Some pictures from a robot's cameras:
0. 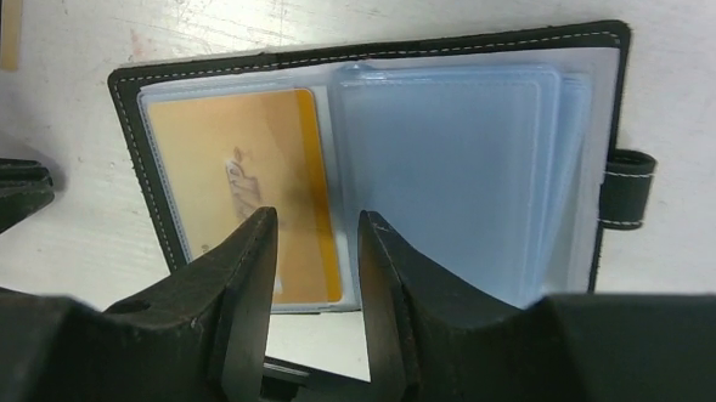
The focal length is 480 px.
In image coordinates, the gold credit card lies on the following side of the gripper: left.
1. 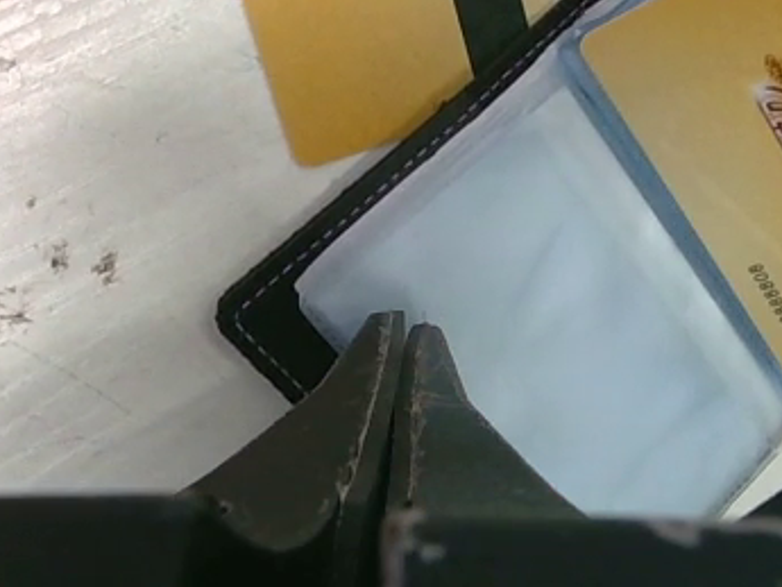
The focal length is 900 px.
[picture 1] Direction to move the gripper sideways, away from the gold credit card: left.
